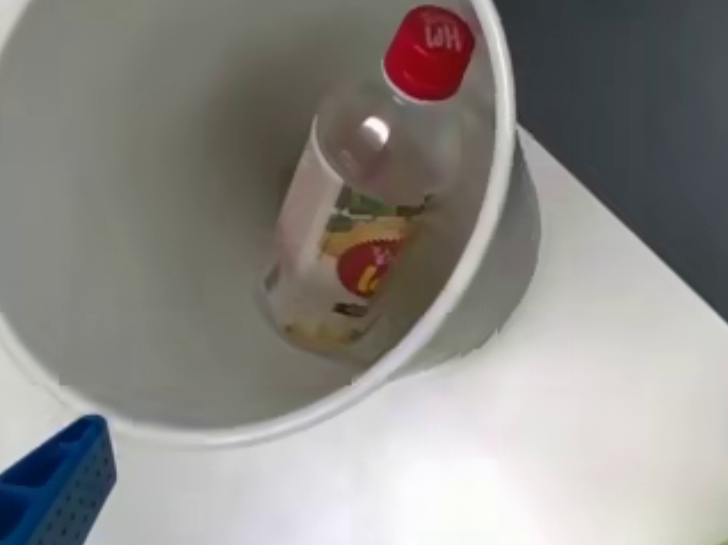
Please check if the red cap's width goes beyond 0.7 inches. Format: JSON
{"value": true}

